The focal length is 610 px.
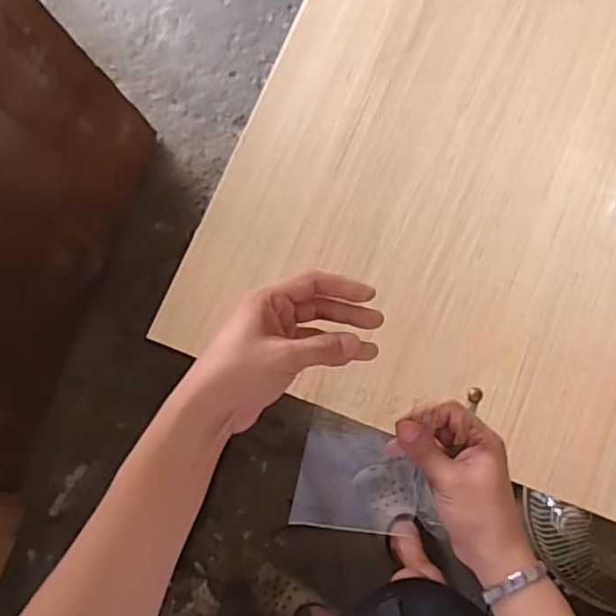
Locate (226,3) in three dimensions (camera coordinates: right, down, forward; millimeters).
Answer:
(-191, -774, 1660)

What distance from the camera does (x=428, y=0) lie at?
2.425ft

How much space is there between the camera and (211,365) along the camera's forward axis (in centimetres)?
41.1

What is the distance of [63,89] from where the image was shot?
1.289m

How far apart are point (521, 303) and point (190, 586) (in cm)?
101.3

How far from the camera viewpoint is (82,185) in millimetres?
1391

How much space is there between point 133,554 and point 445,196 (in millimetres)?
495

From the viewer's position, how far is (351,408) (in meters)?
0.650

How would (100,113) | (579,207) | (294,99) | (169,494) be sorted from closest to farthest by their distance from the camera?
(169,494) → (579,207) → (294,99) → (100,113)

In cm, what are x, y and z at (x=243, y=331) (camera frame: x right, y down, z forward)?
(-4.0, 1.7, 42.4)

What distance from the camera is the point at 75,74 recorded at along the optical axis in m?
1.309

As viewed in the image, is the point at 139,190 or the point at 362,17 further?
the point at 139,190

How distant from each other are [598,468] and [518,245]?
261 mm

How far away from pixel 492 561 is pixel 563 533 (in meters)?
0.623

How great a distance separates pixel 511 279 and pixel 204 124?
112.0cm

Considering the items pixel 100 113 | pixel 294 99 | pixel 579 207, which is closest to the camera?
pixel 579 207

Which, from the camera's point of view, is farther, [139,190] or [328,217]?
[139,190]

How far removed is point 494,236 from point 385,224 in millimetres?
125

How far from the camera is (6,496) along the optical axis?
4.528 ft

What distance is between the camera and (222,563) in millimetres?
1328

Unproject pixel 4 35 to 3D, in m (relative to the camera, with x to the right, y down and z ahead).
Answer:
(-0.500, -0.460, 1.163)

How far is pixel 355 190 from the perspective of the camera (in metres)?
0.710

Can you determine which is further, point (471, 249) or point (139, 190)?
point (139, 190)
